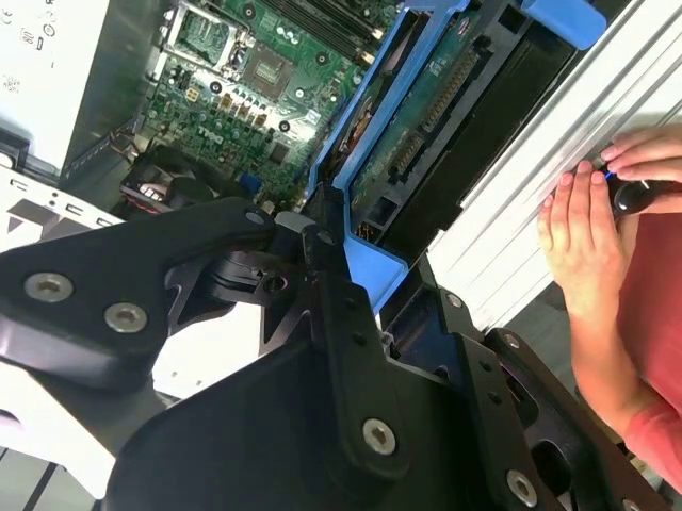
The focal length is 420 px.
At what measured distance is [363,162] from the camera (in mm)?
152

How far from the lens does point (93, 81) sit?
0.918 ft

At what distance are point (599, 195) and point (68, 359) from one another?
0.515 meters

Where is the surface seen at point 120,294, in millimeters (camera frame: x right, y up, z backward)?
(-36, -7, -70)

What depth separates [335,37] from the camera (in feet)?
1.246

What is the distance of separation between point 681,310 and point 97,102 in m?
0.737

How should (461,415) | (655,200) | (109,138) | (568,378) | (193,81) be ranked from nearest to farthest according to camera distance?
(461,415) → (109,138) → (193,81) → (655,200) → (568,378)

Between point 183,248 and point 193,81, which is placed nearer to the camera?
point 183,248

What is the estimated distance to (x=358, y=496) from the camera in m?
0.060

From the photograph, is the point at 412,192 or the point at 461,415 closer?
the point at 461,415

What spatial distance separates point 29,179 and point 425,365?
310 mm

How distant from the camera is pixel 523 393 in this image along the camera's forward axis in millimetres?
106

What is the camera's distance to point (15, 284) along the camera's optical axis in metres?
0.063

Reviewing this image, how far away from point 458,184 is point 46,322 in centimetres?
10.2

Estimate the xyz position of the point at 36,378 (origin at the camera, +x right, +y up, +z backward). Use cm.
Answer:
(-4.4, -1.8, -6.1)

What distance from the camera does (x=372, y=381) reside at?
7.2cm

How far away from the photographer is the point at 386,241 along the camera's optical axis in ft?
0.426

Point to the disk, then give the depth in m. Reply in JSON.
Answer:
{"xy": [426, 117], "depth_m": 0.118}
